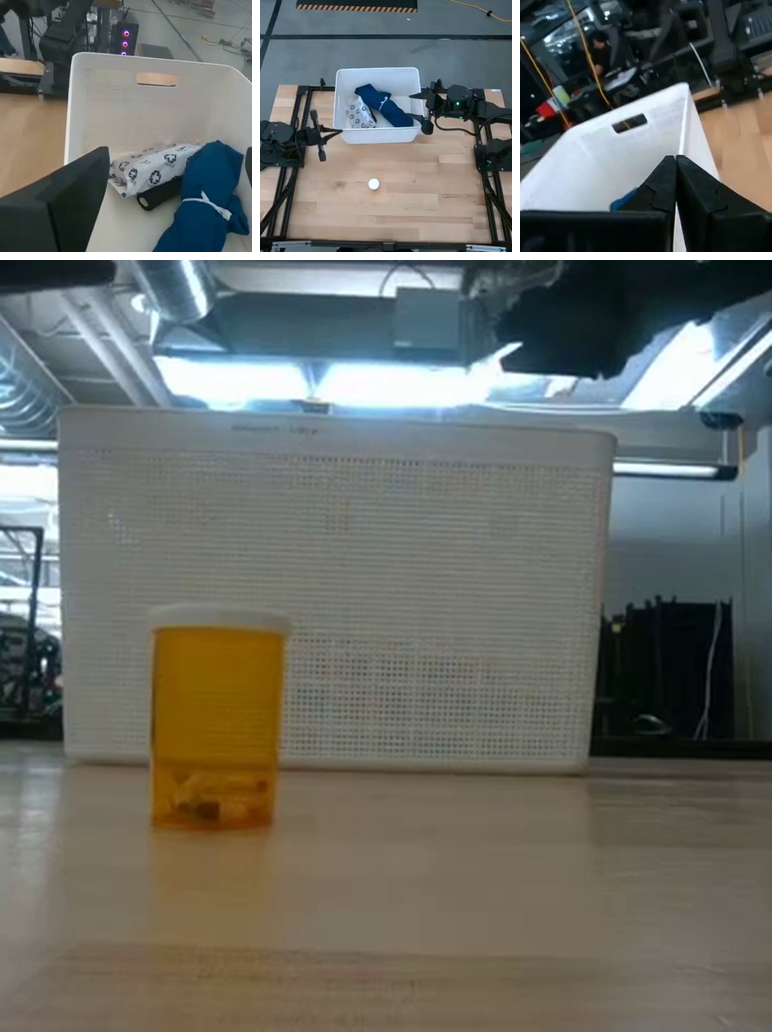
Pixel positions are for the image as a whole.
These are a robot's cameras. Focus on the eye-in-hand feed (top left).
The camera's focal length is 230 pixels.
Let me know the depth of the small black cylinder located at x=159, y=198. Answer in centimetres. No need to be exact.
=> Approximately 39 centimetres.
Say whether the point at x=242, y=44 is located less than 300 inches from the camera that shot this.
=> yes
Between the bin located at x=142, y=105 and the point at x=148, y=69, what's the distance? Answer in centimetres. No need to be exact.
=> Just about 7 centimetres.
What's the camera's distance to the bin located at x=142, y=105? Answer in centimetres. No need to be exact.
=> About 42 centimetres from the camera.
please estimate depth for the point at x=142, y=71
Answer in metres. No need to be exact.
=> Its depth is about 0.38 metres.
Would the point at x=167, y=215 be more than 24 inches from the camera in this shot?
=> no
